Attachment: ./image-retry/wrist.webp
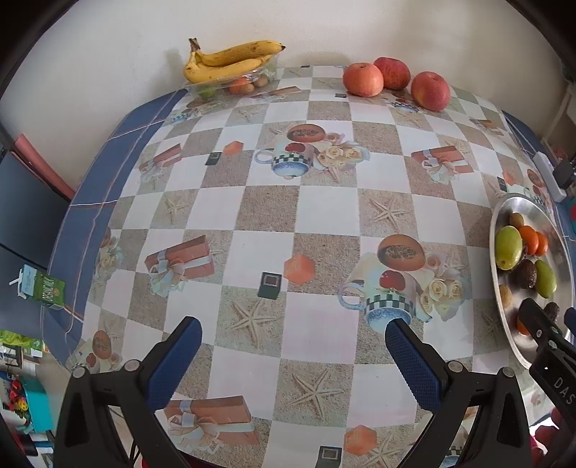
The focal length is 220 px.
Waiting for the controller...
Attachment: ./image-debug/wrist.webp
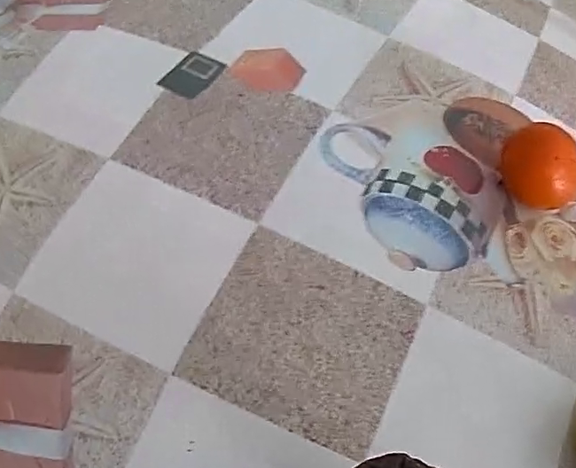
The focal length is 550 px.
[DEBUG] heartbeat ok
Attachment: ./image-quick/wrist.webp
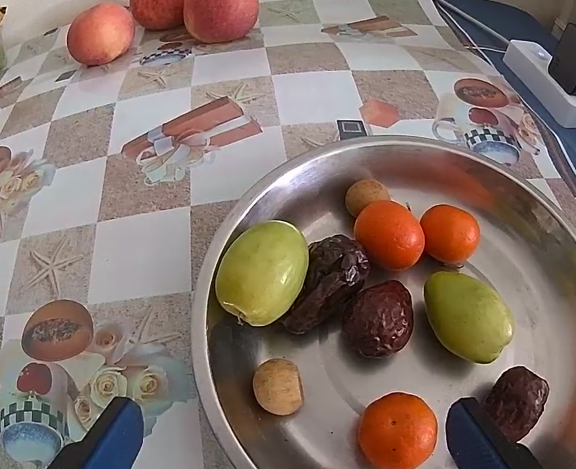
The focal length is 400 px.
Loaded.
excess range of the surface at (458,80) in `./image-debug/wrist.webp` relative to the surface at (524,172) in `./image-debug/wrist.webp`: 4.8 cm
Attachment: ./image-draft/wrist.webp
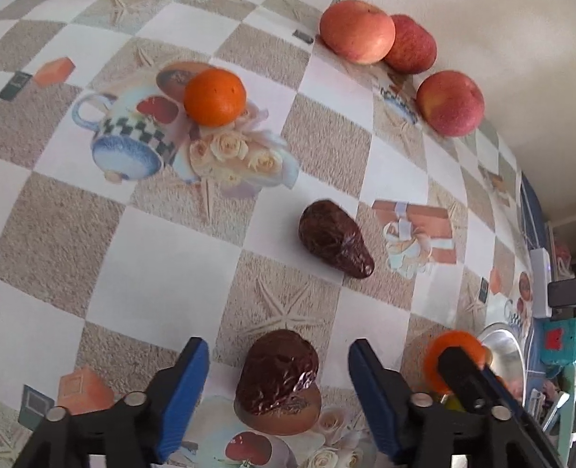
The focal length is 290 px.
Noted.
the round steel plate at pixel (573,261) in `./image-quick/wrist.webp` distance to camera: 19.9 cm
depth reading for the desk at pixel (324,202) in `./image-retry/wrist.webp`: 23.6 cm
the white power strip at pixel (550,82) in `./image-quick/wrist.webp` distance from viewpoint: 31.3 cm
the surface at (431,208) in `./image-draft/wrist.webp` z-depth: 22.8 cm
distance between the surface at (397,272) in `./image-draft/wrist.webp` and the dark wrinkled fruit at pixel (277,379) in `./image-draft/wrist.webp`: 12.4 cm
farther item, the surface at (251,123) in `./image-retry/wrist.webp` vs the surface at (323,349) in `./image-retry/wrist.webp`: the surface at (251,123) in `./image-retry/wrist.webp`
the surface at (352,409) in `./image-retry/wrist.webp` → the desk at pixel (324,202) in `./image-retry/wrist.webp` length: 21.2 cm
